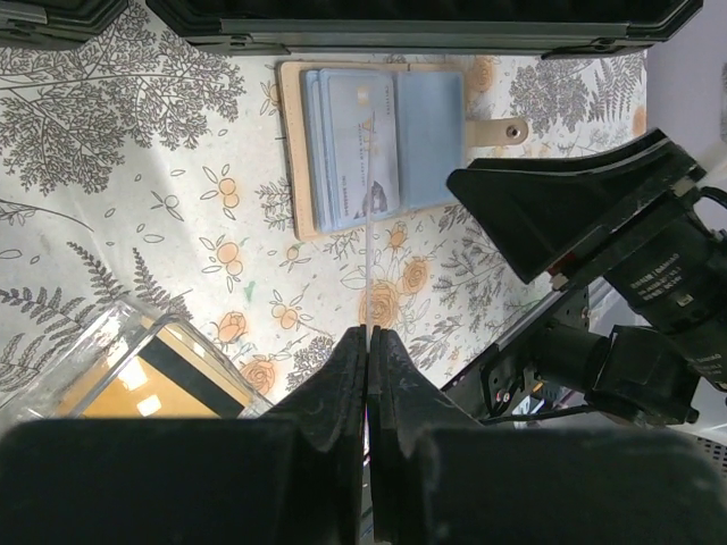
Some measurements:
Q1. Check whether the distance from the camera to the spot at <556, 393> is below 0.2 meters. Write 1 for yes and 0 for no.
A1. 0

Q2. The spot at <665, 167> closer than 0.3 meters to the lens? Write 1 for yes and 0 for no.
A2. 1

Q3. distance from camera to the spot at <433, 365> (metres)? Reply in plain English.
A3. 0.418 meters, roughly.

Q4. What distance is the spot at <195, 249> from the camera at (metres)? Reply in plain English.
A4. Maybe 0.266 meters.

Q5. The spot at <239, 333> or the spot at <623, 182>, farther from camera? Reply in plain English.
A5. the spot at <239, 333>

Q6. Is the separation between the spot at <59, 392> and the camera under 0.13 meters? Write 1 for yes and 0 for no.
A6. 0

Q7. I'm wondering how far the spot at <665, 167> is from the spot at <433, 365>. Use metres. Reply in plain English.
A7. My estimate is 0.244 meters.

